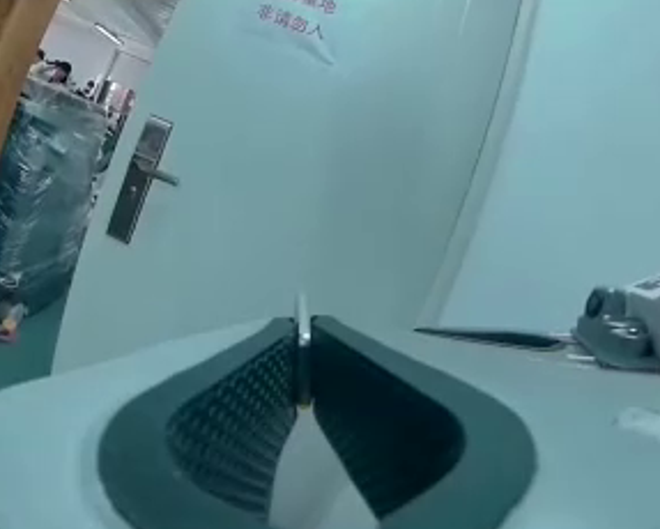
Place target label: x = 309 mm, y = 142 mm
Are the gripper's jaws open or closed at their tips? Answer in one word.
Closed
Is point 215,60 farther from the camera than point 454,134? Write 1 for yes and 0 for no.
0
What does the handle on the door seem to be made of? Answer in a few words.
Silvery metal
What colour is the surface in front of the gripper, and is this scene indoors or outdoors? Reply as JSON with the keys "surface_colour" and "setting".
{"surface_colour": "white", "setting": "indoors"}
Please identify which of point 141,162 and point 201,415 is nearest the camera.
point 201,415
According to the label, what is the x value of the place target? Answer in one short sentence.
The x value of the place target is 309 mm.
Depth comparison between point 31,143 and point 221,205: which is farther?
point 31,143
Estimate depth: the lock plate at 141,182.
75.7 cm
